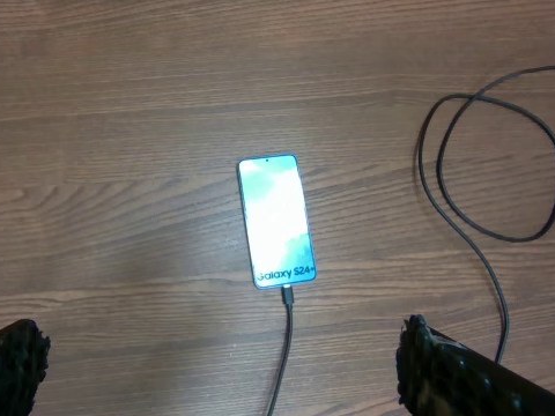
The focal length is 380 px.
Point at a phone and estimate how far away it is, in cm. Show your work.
Location: (273, 198)
Edge pixels: (267, 156), (286, 283)
Span in the image = sqrt((286 - 267)**2 + (283 - 156)**2) = 128 px
Real span ~ 15.6 cm
Distance = focal length * real span / span in the image = 380 * 15.6 / 128 = 46.3 cm
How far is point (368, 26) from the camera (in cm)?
52.2
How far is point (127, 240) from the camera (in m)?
0.446
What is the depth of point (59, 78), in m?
0.473
